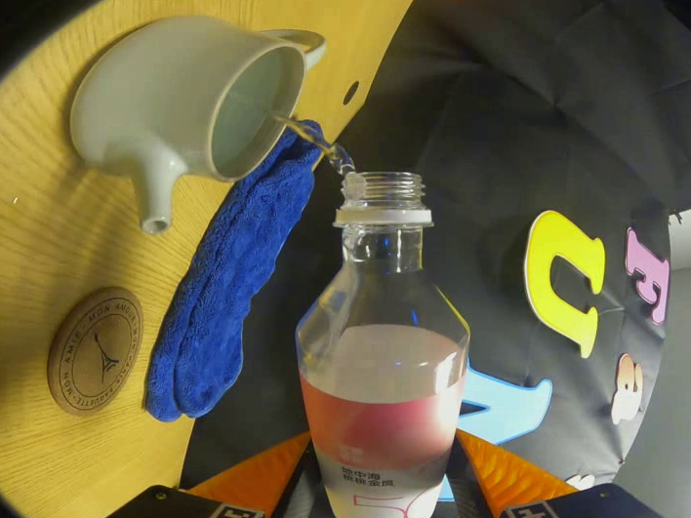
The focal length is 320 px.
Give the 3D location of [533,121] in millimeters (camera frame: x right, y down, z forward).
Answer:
(543, -503, 741)

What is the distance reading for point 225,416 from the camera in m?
0.42

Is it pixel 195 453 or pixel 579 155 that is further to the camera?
pixel 579 155

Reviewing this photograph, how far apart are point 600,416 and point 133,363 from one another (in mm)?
1007

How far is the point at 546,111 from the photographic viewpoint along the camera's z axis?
0.78 m

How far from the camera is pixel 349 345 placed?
3.16 inches

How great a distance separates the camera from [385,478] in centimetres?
7.7

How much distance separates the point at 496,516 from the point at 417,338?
6.5 cm

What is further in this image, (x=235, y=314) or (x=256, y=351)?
(x=256, y=351)

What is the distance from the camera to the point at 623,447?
1.752 ft

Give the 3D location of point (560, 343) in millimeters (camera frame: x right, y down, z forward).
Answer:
(483, 204, 557)

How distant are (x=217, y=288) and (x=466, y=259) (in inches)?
18.48

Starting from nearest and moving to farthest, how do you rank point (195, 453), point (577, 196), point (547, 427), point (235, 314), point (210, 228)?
point (210, 228) < point (235, 314) < point (195, 453) < point (547, 427) < point (577, 196)

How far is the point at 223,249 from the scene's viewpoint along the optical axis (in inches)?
9.11

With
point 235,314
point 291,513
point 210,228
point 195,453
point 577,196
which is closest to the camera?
point 291,513

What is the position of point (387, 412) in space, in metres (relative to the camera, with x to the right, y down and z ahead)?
(0.011, 0.046, 0.074)

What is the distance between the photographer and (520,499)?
2.09 inches

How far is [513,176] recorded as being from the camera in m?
0.64

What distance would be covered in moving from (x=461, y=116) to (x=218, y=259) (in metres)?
0.70

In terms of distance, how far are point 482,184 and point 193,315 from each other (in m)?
0.62

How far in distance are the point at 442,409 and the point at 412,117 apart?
27.45 inches

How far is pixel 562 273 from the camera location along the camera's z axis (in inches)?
24.01

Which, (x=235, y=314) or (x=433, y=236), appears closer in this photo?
(x=235, y=314)
